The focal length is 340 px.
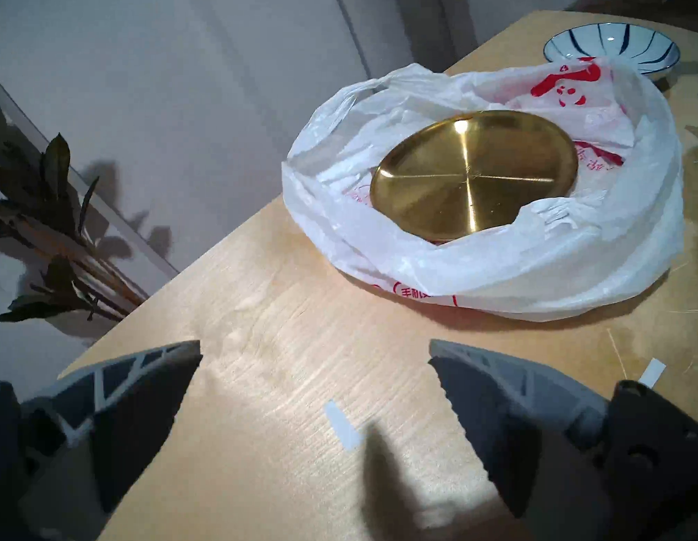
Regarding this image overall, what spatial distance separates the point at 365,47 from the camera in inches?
65.65

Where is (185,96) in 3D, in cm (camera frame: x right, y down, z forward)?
(-68.7, -73.7, 128.0)

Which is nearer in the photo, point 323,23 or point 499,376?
point 499,376

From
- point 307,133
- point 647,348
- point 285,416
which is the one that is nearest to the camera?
point 647,348

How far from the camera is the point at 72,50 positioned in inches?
37.91

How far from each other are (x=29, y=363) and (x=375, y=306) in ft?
6.145

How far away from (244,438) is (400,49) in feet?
6.924

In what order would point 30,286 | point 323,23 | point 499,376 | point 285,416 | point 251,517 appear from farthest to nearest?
point 323,23 → point 30,286 → point 285,416 → point 251,517 → point 499,376

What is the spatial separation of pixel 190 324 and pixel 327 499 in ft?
0.912

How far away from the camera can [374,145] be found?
0.449 m

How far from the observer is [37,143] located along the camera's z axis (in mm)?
944

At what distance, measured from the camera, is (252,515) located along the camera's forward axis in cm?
24.2

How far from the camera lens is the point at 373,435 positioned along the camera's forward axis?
25.2cm

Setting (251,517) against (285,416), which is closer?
(251,517)

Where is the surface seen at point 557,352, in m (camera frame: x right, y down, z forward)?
(0.152, 0.060, 0.239)

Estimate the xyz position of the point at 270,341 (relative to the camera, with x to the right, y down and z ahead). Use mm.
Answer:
(-81, 76, 348)

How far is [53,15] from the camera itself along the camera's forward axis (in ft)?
2.814

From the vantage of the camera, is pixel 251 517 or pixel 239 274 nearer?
pixel 251 517

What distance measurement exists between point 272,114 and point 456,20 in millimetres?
1323

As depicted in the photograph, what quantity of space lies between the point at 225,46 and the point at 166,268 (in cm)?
103.8

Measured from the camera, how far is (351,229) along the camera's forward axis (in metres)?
0.299

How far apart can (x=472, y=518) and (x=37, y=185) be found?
139.9 centimetres

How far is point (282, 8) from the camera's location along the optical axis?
1.231m
